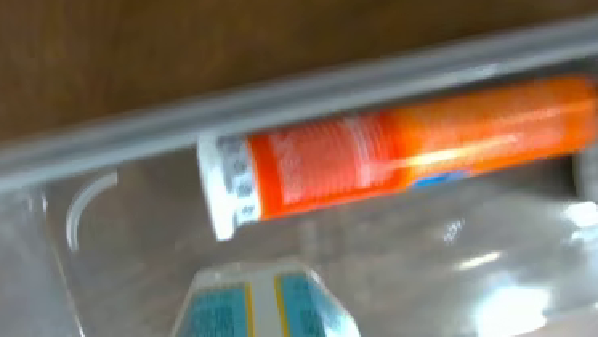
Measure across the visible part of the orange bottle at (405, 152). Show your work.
Actual size ≈ 2.5 cm
Edges: (398, 108), (412, 187)
Apparent size = √((412 − 398)² + (187 − 108)²) = 80 px
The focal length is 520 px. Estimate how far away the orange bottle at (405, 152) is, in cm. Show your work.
Distance = focal length × actual size ÷ apparent size = 520 × 2.5 ÷ 80 = 16.2 cm
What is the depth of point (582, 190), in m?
0.209
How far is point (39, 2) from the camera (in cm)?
16.7
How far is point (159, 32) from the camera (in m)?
0.176
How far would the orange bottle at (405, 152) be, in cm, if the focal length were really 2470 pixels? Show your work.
Distance = focal length × actual size ÷ apparent size = 2470 × 2.5 ÷ 80 = 77.2 cm
